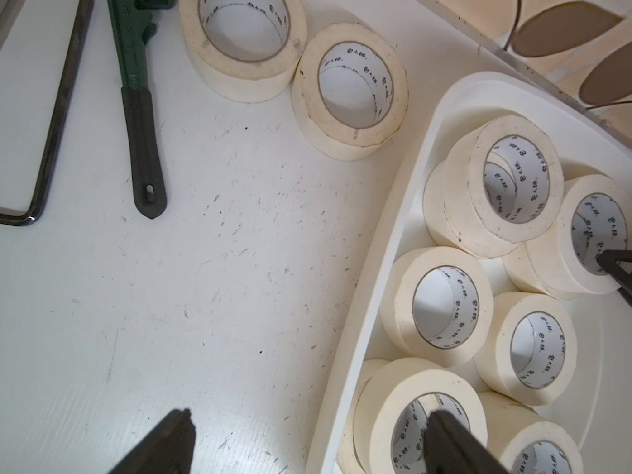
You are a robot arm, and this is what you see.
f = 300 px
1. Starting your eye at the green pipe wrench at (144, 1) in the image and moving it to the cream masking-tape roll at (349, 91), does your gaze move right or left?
right
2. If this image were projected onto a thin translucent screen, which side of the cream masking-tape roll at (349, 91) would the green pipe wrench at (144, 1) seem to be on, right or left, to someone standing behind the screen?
right
